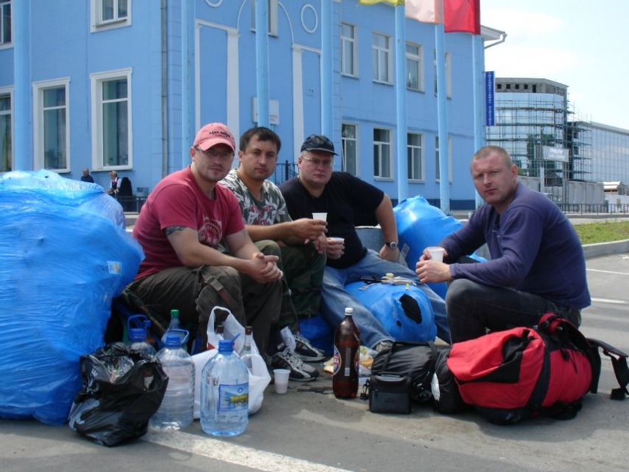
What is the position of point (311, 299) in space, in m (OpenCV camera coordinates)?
(-0.02, 0.47, 5.32)

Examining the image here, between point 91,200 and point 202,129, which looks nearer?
point 91,200

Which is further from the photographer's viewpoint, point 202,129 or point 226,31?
point 226,31

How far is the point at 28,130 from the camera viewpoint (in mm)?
6204

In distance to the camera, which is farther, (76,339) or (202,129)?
(202,129)

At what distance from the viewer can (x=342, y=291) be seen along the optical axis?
18.1ft

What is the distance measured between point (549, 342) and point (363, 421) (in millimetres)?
1067

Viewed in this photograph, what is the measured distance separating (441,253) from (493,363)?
40.6 inches

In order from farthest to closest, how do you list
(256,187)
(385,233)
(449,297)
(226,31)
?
(226,31) → (385,233) → (256,187) → (449,297)

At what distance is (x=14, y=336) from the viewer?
3.50 metres

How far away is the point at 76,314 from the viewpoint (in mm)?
3638

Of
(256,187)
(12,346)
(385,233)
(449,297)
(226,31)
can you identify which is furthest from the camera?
(226,31)

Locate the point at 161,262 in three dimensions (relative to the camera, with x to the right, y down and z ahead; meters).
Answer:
(-0.95, 0.16, 4.48)

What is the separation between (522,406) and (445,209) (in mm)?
9718

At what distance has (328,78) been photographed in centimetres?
1044

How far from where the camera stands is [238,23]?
65.3 feet

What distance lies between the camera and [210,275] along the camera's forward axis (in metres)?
4.18

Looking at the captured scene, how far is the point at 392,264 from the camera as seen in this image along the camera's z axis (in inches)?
239

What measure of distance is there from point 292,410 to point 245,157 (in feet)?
6.73

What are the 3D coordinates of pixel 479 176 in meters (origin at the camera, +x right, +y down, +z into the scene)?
(1.02, -0.37, 4.43)

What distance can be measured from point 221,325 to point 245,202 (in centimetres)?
146

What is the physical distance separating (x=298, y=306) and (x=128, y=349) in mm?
1791

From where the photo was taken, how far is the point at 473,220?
15.9ft
